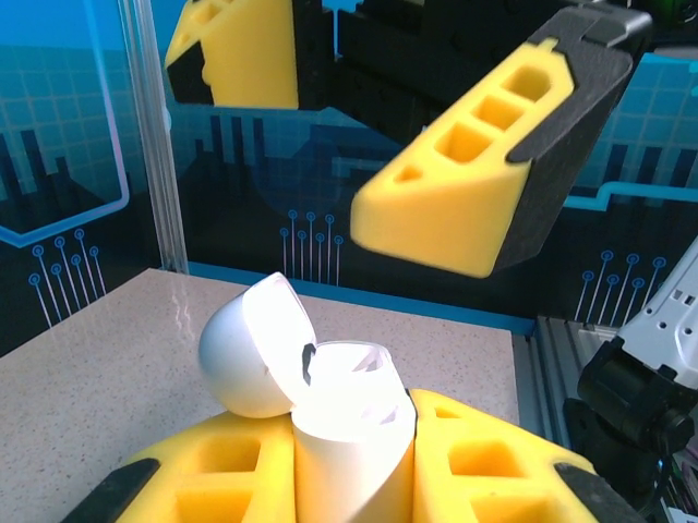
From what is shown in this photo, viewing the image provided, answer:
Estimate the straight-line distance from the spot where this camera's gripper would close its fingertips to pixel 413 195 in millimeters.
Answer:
50

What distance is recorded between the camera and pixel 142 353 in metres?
0.61

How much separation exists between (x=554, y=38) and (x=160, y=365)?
0.61 m

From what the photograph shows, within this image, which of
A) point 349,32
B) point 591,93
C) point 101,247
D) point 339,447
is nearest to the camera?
point 339,447

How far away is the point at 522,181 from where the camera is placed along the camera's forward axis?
0.297 ft

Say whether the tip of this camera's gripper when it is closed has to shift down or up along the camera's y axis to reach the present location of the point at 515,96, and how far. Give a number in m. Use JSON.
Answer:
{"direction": "up", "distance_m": 0.073}

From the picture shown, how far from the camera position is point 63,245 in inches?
26.30

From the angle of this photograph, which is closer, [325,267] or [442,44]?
[442,44]

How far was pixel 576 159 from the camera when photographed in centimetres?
10.4

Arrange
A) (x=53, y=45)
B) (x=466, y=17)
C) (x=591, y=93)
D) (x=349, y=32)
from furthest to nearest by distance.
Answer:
(x=53, y=45) → (x=349, y=32) → (x=466, y=17) → (x=591, y=93)

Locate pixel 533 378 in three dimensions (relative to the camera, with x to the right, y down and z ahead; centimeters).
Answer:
(27.0, 17.2, 61.6)

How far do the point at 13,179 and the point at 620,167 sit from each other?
86.3 centimetres

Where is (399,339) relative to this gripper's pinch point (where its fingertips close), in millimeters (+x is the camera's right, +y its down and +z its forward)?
(78, 88, 571)

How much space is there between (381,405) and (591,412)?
53.4 cm

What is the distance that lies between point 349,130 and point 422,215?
0.65 meters

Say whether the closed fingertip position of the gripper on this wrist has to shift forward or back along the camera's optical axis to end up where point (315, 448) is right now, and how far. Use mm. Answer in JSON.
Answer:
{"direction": "back", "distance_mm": 27}

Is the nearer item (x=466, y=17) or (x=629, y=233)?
(x=466, y=17)

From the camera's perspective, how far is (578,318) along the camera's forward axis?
72.3 centimetres

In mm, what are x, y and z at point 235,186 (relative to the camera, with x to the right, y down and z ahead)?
(-218, -142, 811)

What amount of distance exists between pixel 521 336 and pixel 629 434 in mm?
338

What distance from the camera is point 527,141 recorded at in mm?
91

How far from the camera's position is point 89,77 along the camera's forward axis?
0.67 m

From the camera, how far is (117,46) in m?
0.70

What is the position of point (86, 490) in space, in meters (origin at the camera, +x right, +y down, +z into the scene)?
(-0.260, 0.228, 0.417)

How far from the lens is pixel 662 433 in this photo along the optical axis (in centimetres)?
36.4

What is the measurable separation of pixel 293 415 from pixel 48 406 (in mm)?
589
